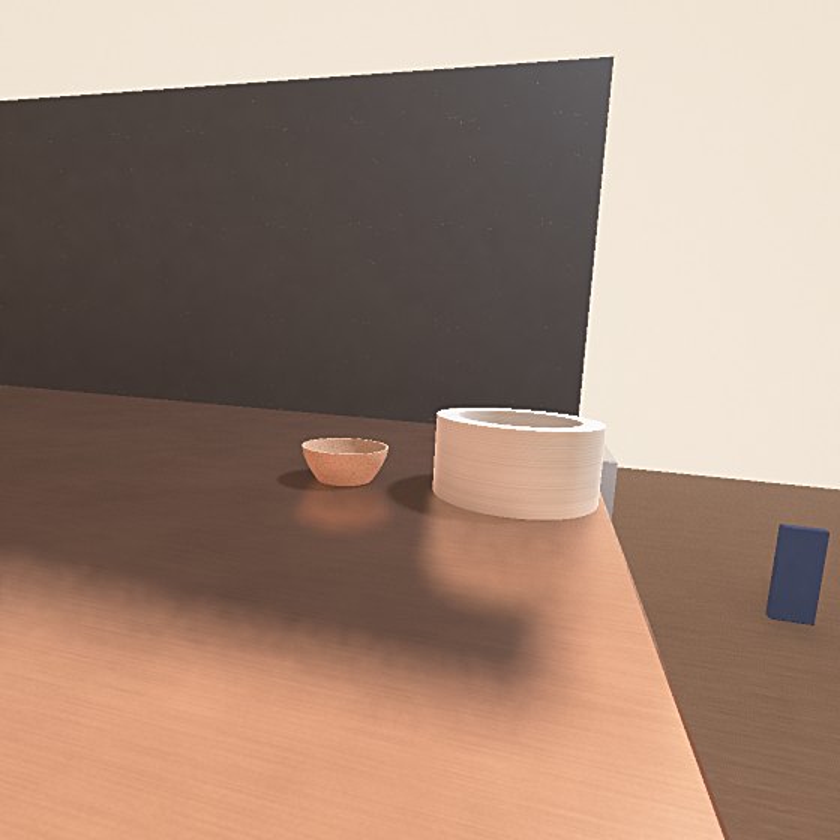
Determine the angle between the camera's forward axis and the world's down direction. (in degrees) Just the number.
82

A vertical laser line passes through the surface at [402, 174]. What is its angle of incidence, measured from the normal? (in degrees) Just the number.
90

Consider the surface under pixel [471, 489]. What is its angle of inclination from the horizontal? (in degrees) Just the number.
90

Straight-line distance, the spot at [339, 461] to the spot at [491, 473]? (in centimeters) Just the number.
9.2

